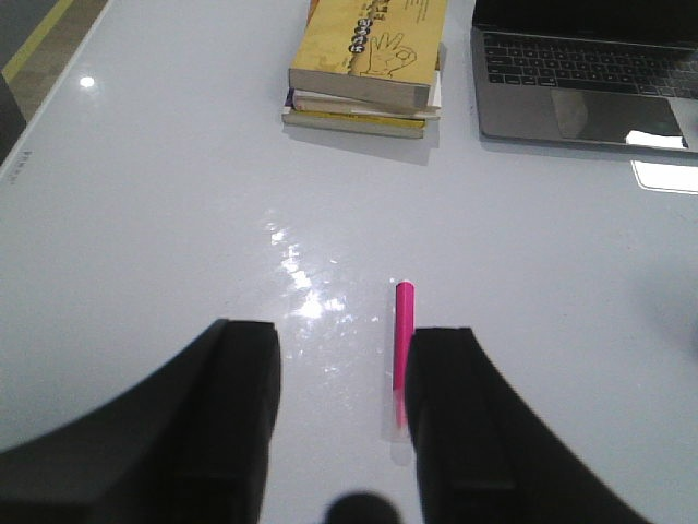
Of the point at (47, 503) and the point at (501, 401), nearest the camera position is the point at (47, 503).
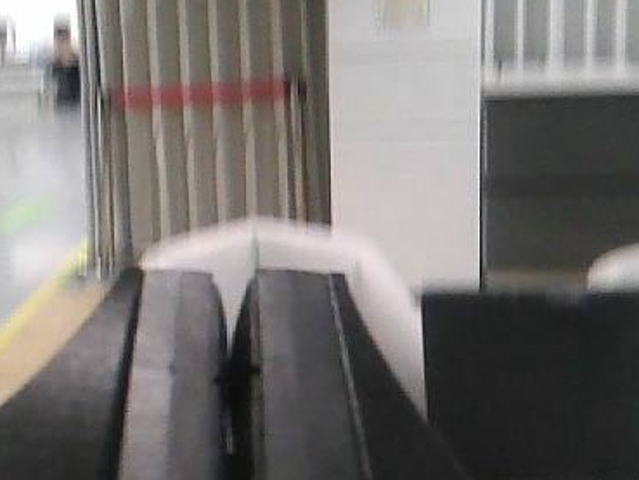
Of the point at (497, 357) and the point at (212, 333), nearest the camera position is the point at (212, 333).
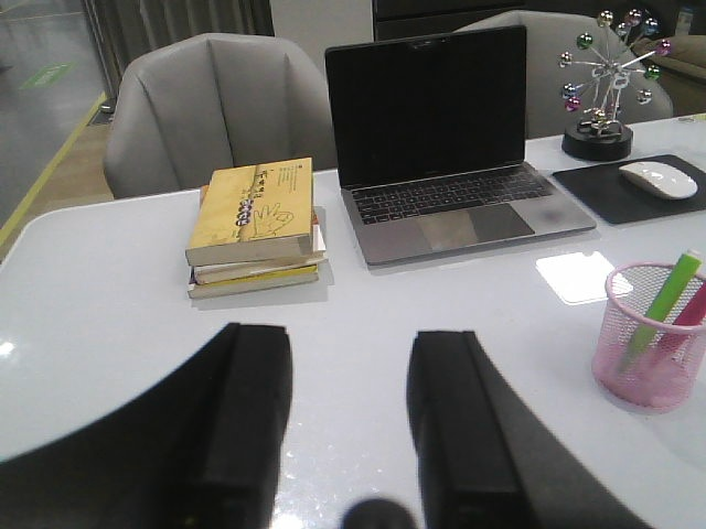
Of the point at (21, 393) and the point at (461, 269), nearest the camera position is the point at (21, 393).
